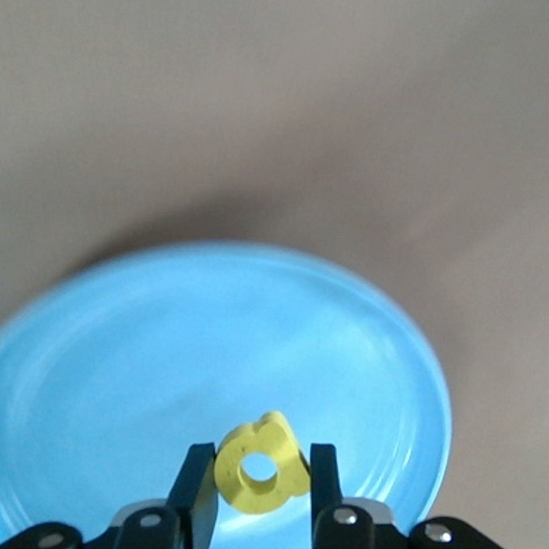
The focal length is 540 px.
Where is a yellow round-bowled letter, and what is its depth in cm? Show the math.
Location: (285, 485)
Edge pixels: (217, 488), (299, 447)
Size in pixels = √((299 − 217)² + (488 − 447)²) = 92 px
Physical size ≈ 2.6 cm
Depth = focal length × physical size ÷ size in pixels = 540 × 2.6 ÷ 92 = 15.3 cm
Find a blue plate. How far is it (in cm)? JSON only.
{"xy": [125, 376], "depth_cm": 21.0}
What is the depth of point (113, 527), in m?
0.125
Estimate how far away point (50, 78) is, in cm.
17.0
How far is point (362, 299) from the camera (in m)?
0.199
